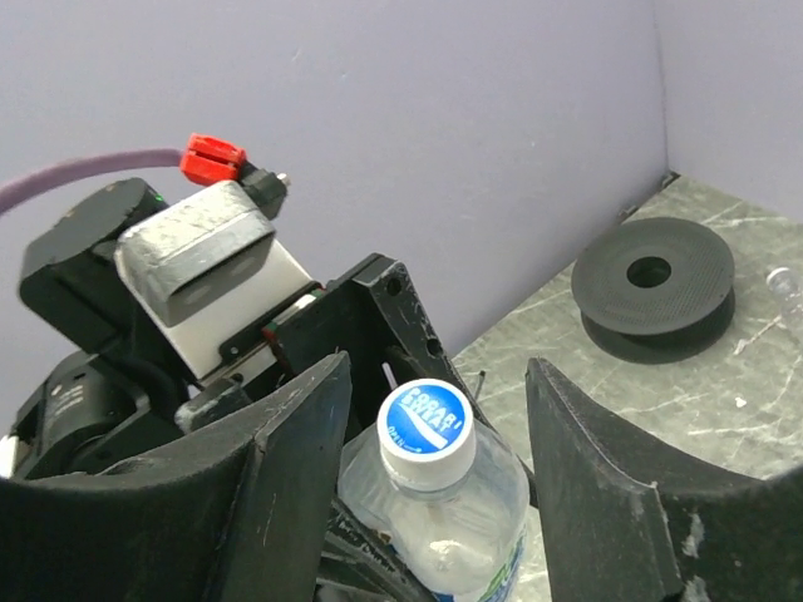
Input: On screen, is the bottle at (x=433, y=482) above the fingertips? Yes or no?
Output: No
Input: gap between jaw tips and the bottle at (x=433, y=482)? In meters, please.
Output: 0.044 m
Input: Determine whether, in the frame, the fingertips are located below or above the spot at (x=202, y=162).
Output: Below
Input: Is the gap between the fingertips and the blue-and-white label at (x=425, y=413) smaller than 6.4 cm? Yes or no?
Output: Yes
